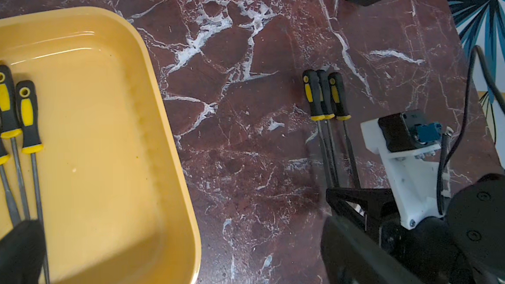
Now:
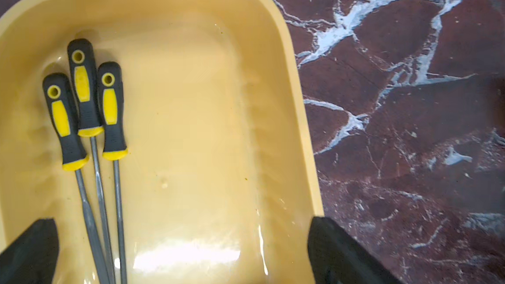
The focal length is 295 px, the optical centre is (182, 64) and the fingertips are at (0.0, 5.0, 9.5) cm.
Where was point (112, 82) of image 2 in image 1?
[28, 94]
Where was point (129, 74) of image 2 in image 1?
[41, 87]
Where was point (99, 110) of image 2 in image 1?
[18, 116]
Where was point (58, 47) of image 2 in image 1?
out of view
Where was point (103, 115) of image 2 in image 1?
[21, 119]
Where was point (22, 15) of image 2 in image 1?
out of view
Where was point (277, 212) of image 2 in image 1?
[161, 176]
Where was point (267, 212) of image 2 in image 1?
[154, 178]
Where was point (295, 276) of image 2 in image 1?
[178, 222]
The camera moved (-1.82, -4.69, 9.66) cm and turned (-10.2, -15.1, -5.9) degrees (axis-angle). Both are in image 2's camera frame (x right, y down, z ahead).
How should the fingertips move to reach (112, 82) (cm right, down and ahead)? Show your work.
In image 1: (28, 94)
Lens distortion: small
With the camera's turn undone = (28, 94) rotated by (10.2, 15.1, 5.9) degrees = (117, 30)
Disparity in y = 30 - 82 = -52 px
Pixels from centre = 30 - 64 = -34 px
Depth = (focal length × move down - pixels from centre × move ahead) / disparity = (295 × (-4.69) - (-34) × 9.66) / (-52) = (-1383.55 - (-328.44)) / (-52) = -1055.11 / (-52) = 20.3 cm
Right of the camera = (x - centre x) × depth / focal length = (112 - 182) × 20.3 / 295 = -4.8 cm
Down from the camera = (y - centre y) × depth / focal length = (82 - 64) × 20.3 / 295 = 1.2 cm
From the fingertips = (right, down, depth) - fingertips = (-4.8, 1.2, 20.3) - (0.0, 5.0, 9.5) = (-4.8, -3.8, 10.8) cm
Would closing now pinch that exact spot? no
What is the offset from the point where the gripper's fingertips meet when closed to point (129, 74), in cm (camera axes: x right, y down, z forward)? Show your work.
In image 1: (41, 87)
Lens distortion: small
With the camera's turn undone = (41, 87) rotated by (10.2, 15.1, 5.9) degrees = (128, 25)
Disparity in y = 25 - 74 = -49 px
Pixels from centre = 25 - 64 = -39 px
Depth = (focal length × move down - pixels from centre × move ahead) / disparity = (295 × (-4.69) - (-39) × 9.66) / (-49) = (-1383.55 - (-376.74)) / (-49) = -1006.81 / (-49) = 20.5 cm
Right of the camera = (x - centre x) × depth / focal length = (129 - 182) × 20.5 / 295 = -3.7 cm
Down from the camera = (y - centre y) × depth / focal length = (74 - 64) × 20.5 / 295 = 0.7 cm
From the fingertips = (right, down, depth) - fingertips = (-3.7, 0.7, 20.5) - (0.0, 5.0, 9.5) = (-3.7, -4.3, 11.0) cm
Would closing now pinch that exact spot? no
